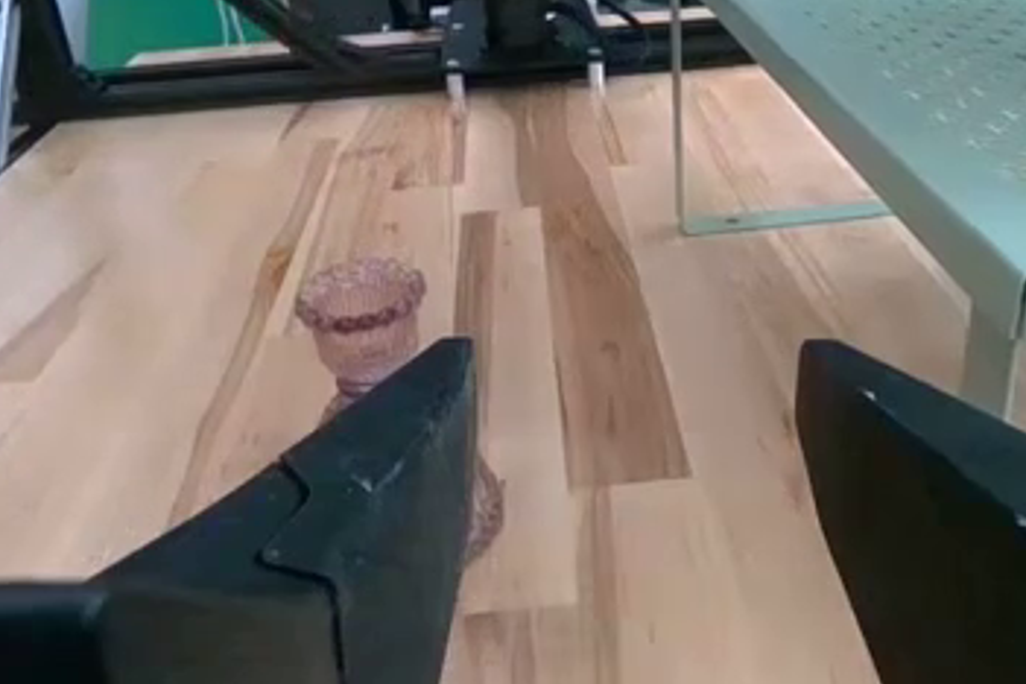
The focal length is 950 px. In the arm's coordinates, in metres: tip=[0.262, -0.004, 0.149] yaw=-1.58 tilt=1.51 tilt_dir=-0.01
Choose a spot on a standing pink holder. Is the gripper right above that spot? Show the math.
Standing pink holder: pixel (366, 325)
Spot straight below the gripper: below the image
Error right in the image ≈ -0.072 m
Error up in the image ≈ 0.145 m
Image right, in the arm's axes = (cos(yaw), sin(yaw)) = (cos(-1.58), sin(-1.58)) = (-0.009, -1.000)
Image up, in the arm's axes = (-sin(yaw), cos(yaw)) = (1.000, -0.009)
Move = error right · image right + error up · image up = -0.072 · (-0.009, -1.000) + 0.145 · (1.000, -0.009) = (0.146, 0.071) m
New position = tip + move = (0.262, -0.004) + (0.146, 0.071) = (0.408, 0.067) m
Distance to move = √(0.146² + 0.071²) = 0.162 m
Lined up (within 0.02 m)? 0.162 ≥ 0.02, so no
